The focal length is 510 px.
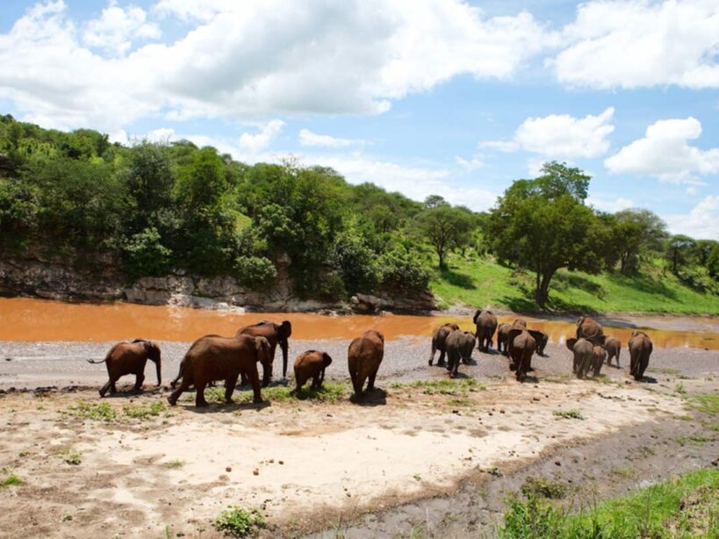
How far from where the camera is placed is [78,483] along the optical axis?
727 cm

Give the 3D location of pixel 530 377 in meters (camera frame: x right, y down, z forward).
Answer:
(5.91, 3.74, 17.43)

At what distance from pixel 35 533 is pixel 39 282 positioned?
29612mm

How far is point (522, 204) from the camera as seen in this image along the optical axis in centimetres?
4307

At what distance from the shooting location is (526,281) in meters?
49.7

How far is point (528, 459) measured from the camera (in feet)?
32.0

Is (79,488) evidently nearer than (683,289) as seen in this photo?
Yes

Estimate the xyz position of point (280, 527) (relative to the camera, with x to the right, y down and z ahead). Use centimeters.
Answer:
(-105, 342, 679)

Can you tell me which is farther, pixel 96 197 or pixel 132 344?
pixel 96 197

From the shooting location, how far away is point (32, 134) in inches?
2191

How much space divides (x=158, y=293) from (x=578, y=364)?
994 inches

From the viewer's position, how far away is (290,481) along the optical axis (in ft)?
25.8

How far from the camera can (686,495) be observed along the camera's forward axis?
8196 mm

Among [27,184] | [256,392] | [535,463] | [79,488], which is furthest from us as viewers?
[27,184]

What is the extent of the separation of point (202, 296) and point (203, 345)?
75.0ft

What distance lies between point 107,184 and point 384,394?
91.6ft

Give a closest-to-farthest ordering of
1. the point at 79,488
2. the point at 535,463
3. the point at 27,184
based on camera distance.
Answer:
the point at 79,488 < the point at 535,463 < the point at 27,184

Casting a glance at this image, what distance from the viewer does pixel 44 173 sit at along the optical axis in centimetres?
3314

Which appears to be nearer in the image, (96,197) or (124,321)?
(124,321)

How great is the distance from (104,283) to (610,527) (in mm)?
32253

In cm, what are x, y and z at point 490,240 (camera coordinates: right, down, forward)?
(1241, -278, 4801)

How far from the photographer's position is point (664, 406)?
14.6 meters

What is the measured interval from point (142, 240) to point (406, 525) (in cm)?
2999
